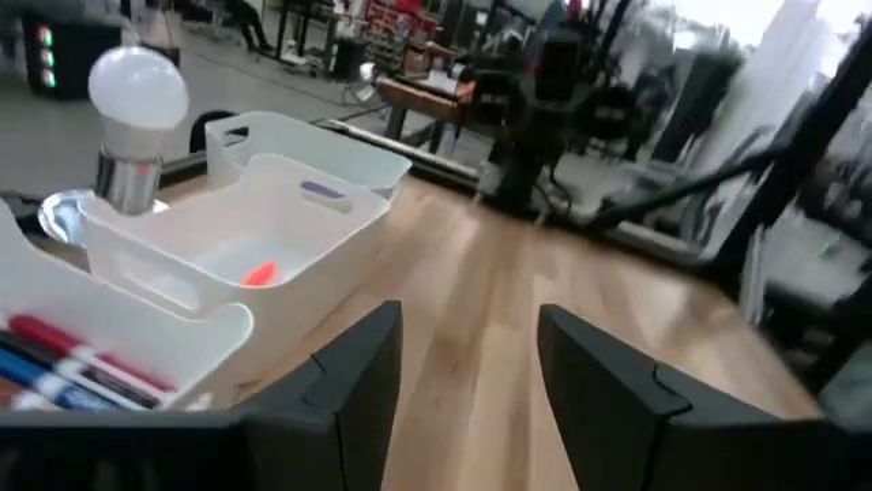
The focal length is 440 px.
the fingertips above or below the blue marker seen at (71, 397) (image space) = above
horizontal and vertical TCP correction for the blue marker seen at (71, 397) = left 7.9 in; down 3.7 in
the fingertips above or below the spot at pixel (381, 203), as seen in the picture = below
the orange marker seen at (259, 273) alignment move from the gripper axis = left 6.4 in; down 3.5 in
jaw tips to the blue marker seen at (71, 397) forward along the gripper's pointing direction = 3.5 in
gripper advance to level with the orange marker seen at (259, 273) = 9.5 in
